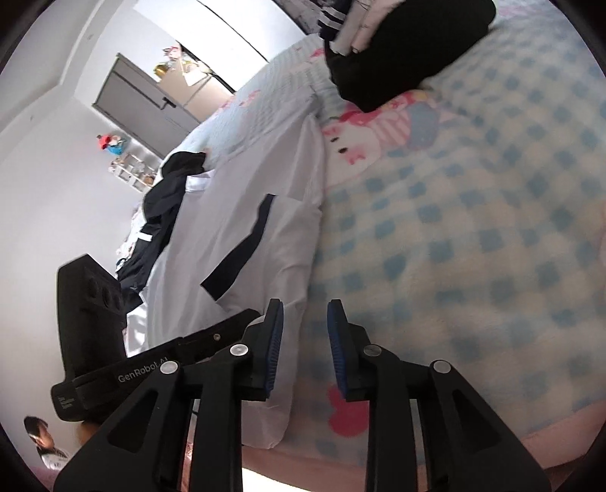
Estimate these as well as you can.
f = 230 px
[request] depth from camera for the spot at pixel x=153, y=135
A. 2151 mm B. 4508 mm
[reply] A
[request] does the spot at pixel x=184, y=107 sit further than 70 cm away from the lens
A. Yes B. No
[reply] A
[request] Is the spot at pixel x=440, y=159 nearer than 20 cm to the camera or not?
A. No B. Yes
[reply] B
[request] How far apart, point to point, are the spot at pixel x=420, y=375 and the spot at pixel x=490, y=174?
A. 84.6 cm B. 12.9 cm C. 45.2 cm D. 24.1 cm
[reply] B
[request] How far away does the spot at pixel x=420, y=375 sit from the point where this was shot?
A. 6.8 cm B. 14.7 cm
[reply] A
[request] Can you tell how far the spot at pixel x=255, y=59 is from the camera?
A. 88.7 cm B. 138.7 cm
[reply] B
